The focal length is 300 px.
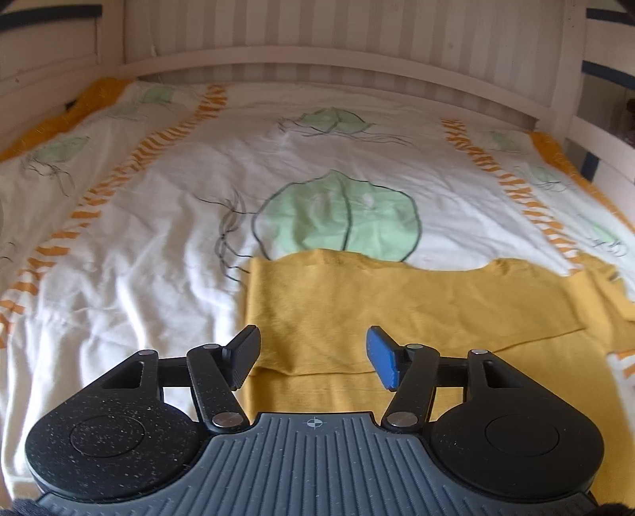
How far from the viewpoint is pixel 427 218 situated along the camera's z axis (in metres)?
0.404

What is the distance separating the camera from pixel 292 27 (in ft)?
2.650

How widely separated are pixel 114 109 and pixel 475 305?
3.285 feet

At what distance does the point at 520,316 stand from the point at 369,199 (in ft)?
0.915

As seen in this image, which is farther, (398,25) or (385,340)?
(398,25)

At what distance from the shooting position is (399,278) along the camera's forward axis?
302 millimetres

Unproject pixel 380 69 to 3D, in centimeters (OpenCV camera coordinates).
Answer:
(23.6, -69.6, 86.4)

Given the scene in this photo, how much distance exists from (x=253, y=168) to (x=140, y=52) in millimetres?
952

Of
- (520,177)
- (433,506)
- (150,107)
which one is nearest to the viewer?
(433,506)

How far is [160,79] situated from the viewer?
0.885 meters

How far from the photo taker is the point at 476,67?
833mm

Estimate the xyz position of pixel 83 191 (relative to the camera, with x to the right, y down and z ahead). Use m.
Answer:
(-0.440, -0.142, 0.427)

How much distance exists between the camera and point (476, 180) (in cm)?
55.6

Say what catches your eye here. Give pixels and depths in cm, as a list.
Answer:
- mustard-yellow knitted garment (397,310): 27.0 cm

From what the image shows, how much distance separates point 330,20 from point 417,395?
115.6 centimetres

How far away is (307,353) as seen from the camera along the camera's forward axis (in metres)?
0.230

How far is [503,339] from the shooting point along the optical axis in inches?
9.36

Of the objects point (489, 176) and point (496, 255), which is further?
point (489, 176)
